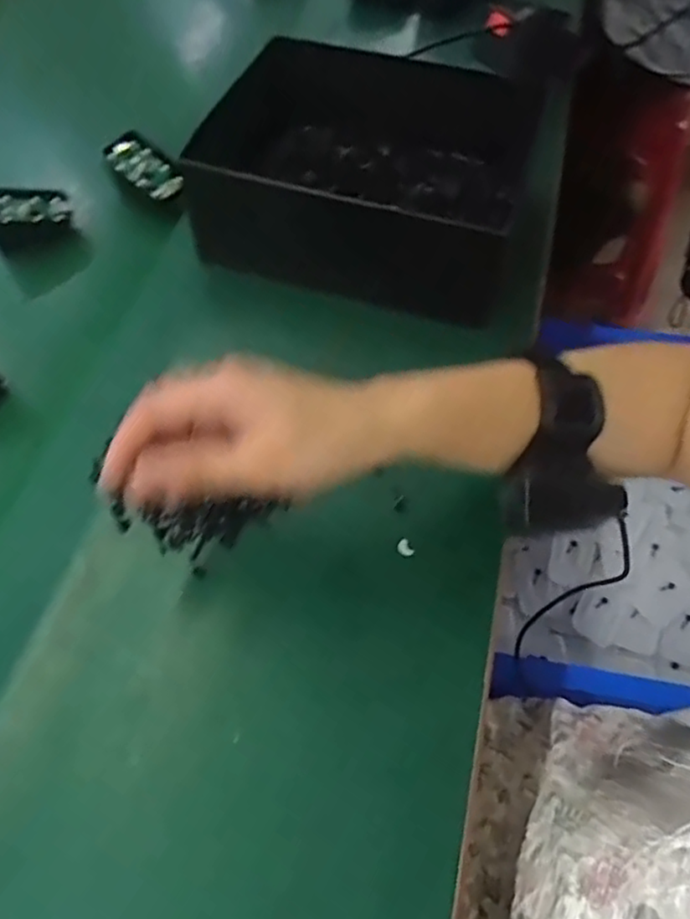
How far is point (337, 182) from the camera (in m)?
0.470
